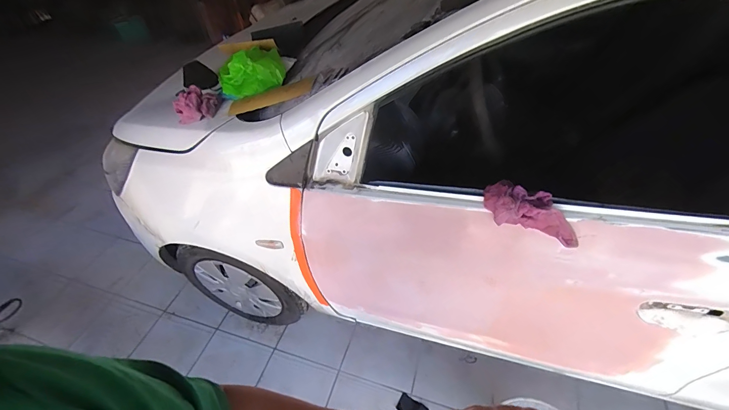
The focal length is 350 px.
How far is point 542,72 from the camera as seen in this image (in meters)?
1.803

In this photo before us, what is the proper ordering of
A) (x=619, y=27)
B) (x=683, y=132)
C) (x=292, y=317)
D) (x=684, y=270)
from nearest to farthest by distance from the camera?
(x=684, y=270)
(x=683, y=132)
(x=292, y=317)
(x=619, y=27)

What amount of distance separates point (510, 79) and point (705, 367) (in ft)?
4.602

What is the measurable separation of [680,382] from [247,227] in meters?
1.429

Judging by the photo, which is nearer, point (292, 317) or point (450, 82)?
point (450, 82)

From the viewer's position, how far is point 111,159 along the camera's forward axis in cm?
127.8

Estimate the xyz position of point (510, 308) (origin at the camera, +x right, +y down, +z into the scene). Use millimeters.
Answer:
(379, 268, 905)

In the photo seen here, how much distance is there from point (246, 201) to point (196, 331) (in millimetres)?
864

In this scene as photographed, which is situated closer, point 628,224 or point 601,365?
point 628,224

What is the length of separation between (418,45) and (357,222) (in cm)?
44.7

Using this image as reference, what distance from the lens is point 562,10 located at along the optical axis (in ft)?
1.867

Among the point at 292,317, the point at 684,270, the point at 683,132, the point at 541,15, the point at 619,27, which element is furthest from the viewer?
the point at 619,27

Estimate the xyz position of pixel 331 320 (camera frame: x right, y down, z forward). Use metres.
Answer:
(-0.148, 0.517, 1.564)

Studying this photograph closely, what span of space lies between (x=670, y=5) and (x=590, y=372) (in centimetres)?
156.7

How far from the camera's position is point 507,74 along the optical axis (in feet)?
5.786

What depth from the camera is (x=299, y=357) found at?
1.534 meters

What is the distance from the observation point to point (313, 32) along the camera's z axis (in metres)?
1.383

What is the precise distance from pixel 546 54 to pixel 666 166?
97.7 cm

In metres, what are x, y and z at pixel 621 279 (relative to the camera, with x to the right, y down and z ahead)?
(0.528, 0.154, 0.719)

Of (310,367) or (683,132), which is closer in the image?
(683,132)

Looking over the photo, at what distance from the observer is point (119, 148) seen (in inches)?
49.66

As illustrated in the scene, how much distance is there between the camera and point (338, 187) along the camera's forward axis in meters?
0.878

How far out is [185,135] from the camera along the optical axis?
1035 millimetres
